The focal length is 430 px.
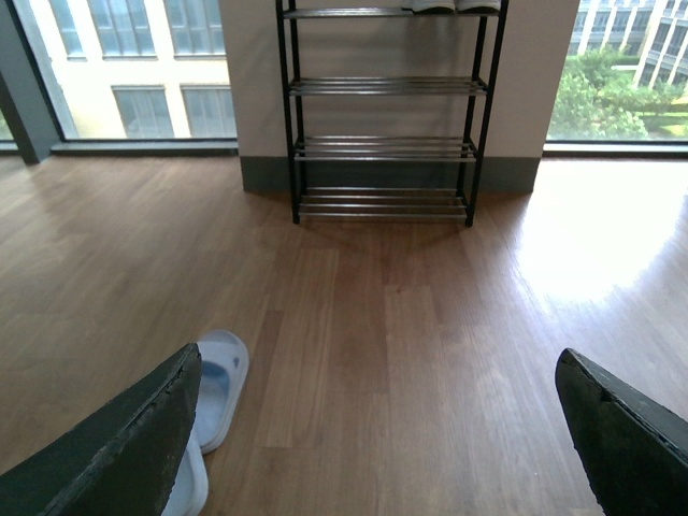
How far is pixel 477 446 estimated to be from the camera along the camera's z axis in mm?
641

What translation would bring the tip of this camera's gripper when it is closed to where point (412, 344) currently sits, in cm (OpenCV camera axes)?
(12.2, 13.4, 72.2)

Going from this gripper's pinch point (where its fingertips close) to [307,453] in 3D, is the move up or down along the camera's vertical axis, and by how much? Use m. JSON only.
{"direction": "down", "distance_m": 0.261}

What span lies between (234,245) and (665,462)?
1138 millimetres

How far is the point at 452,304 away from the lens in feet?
3.04

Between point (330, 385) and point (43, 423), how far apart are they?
462mm

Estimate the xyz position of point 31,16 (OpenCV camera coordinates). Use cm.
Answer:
(-116.2, -91.7, 158.0)

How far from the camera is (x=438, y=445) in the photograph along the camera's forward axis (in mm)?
644

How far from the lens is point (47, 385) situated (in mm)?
740

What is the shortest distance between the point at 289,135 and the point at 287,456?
0.86 m

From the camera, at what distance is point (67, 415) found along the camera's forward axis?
0.69m

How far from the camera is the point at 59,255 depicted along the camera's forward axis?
111.0 cm

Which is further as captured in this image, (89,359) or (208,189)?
(208,189)

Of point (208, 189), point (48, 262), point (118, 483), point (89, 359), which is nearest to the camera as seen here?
point (118, 483)

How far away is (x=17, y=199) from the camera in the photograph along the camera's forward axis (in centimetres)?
143.4

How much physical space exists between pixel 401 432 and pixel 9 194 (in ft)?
5.16

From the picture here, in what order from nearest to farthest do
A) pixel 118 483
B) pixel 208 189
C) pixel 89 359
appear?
pixel 118 483
pixel 89 359
pixel 208 189

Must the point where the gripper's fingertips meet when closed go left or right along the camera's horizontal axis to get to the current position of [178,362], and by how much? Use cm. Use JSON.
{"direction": "left", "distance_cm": 4.2}

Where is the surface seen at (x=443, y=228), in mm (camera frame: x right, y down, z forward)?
(284, -100, 1230)

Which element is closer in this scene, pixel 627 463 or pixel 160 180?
pixel 627 463

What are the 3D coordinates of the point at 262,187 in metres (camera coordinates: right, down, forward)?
(-0.272, -0.253, 1.432)

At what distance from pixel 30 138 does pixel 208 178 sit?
763 mm

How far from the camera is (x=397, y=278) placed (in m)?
1.01

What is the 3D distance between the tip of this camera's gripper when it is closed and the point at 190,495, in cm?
57.6

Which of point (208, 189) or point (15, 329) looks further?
point (208, 189)

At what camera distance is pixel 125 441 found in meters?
0.07

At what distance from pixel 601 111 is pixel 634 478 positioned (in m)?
1.93
